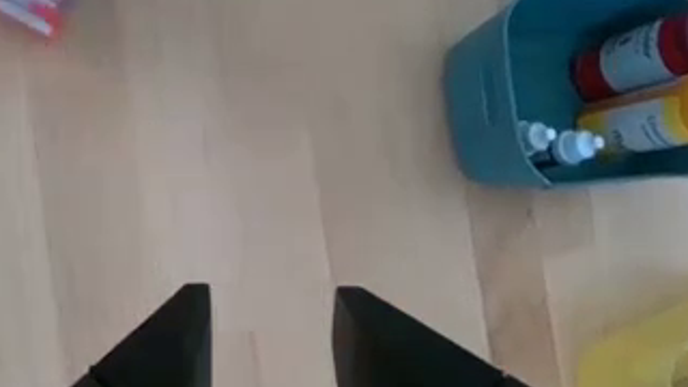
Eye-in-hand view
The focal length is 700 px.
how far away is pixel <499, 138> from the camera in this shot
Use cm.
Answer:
37.5 centimeters
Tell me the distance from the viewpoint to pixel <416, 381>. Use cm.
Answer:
7.7 centimeters
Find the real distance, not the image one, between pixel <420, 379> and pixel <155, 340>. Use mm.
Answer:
30 millimeters
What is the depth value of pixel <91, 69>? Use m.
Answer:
0.316 meters
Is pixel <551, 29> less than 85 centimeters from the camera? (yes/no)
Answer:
yes
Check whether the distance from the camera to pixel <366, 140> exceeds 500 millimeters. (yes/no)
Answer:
no
